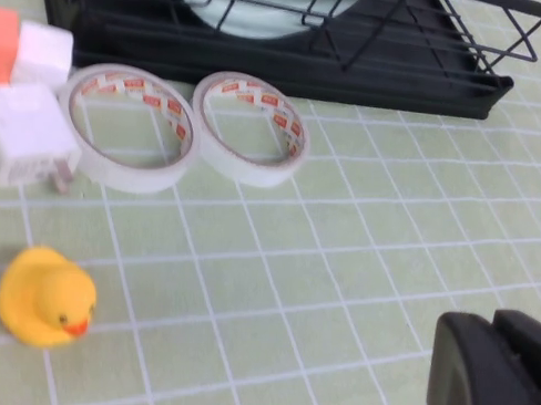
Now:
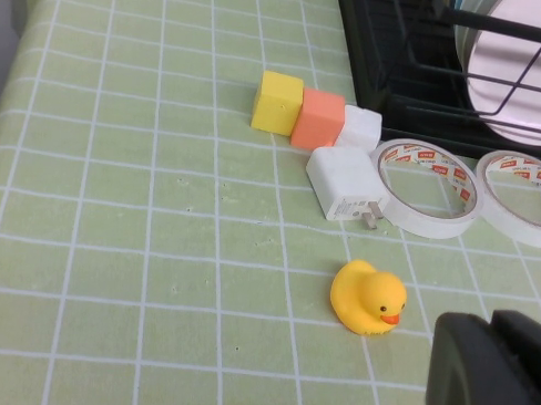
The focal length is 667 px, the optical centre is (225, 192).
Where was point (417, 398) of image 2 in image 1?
out of view
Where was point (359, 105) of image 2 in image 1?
[48, 19]
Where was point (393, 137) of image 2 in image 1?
[91, 63]
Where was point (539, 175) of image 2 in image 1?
[263, 98]
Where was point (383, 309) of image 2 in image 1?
[62, 319]
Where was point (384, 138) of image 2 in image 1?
[79, 65]
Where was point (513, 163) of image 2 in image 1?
[236, 86]
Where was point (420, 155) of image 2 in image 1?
[127, 84]
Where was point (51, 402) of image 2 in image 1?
out of view
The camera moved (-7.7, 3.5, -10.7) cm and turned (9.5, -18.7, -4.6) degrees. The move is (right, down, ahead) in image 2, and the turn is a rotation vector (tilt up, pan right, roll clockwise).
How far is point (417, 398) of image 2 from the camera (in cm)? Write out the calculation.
Match in image 1: out of view, so can't triangulate
Depth: about 41.1 cm
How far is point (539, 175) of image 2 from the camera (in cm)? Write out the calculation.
Match in image 1: (263, 98)
Lens distortion: small
Without the rotation = (263, 98) rotated by (-9.5, 18.7, 4.6) degrees = (496, 220)
Disparity in y = 220 - 175 = 45 px
Pixels from centre = 220 - 192 = 28 px
Depth = (focal length * move down - pixels from centre * move ahead) / disparity = (667 * 3.5 - 28 * (-10.7)) / 45 = (2334.5 - (-299.6)) / 45 = 2634.1 / 45 = 58.5 cm
